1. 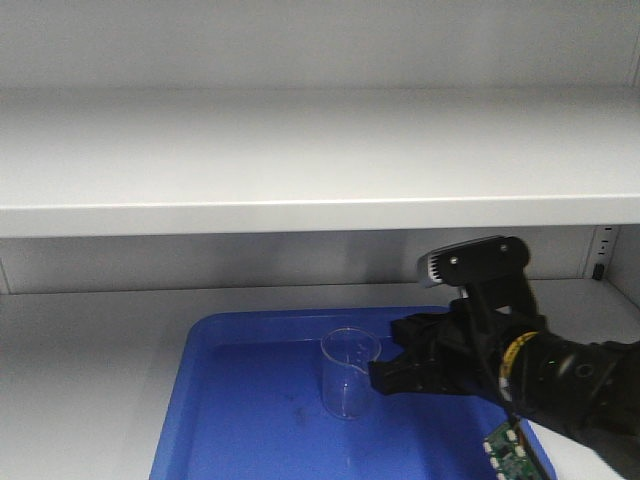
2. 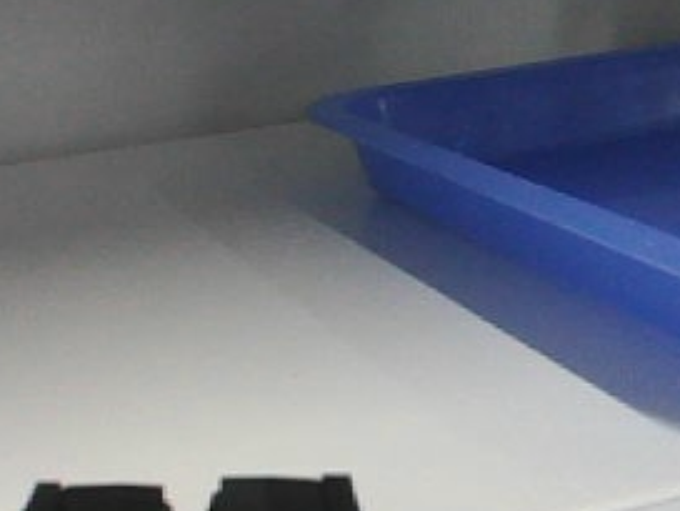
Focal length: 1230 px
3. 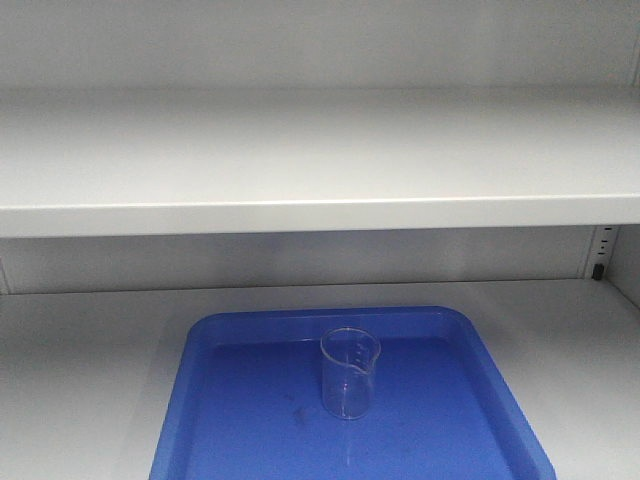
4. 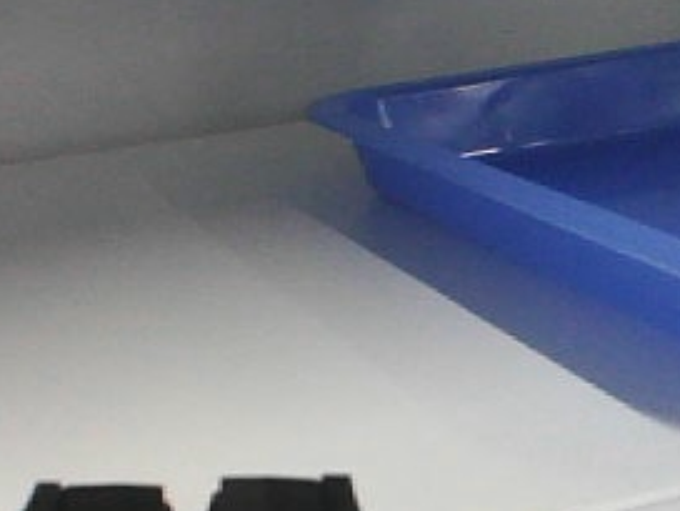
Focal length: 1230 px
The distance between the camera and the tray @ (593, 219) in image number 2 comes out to 0.297 m.
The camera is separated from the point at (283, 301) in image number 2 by 0.347 m.
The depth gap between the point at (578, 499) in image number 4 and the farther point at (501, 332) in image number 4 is 0.079 m.
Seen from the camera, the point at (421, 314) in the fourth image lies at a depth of 0.332 m.
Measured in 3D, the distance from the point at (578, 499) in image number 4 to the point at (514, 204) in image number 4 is 0.098 m.
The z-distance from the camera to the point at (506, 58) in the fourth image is 0.622 m.
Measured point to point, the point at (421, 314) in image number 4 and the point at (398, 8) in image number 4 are 0.292 m apart.
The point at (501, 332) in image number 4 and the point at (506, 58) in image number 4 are 0.328 m apart.
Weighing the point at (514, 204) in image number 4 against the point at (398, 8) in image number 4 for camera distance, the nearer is the point at (514, 204) in image number 4.
